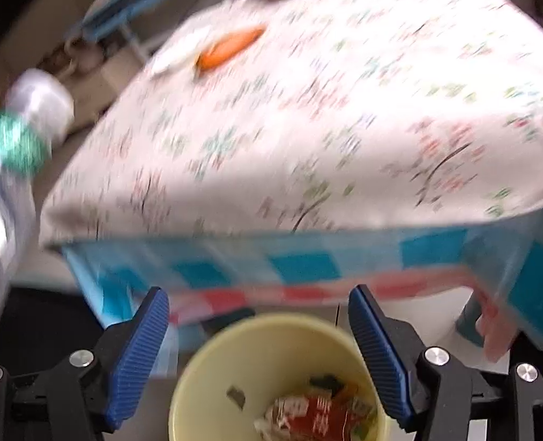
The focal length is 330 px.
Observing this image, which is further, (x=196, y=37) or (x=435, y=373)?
(x=196, y=37)

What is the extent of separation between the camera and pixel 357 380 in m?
0.383

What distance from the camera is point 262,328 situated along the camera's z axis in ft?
1.015

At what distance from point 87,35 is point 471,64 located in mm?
1588

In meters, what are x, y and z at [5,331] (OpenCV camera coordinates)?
(-0.273, 0.118, 0.242)

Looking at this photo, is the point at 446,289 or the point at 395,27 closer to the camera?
the point at 395,27

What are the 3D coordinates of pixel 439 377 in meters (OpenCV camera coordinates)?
(0.041, 0.038, 0.065)

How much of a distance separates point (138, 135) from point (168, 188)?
0.100 metres

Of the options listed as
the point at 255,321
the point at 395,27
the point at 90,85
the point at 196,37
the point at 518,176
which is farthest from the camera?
the point at 90,85

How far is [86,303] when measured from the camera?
36.7 centimetres

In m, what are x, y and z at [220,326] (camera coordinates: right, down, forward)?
(-0.084, 0.177, 0.524)

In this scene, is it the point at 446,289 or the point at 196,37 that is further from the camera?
the point at 196,37

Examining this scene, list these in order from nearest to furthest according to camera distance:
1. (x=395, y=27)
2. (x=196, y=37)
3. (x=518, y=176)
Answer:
(x=518, y=176) → (x=395, y=27) → (x=196, y=37)

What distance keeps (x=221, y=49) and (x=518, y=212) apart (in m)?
0.308

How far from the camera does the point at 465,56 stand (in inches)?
6.31

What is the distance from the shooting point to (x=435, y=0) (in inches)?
9.07

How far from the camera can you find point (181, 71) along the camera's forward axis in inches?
13.75

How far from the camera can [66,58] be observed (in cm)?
142.6

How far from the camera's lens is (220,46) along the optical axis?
1.028 feet

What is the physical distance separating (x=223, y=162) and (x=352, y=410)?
0.381 metres

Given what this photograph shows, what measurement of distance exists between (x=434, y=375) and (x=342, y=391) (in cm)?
39.0

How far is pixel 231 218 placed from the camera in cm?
20.9

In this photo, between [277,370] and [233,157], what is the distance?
0.316 m
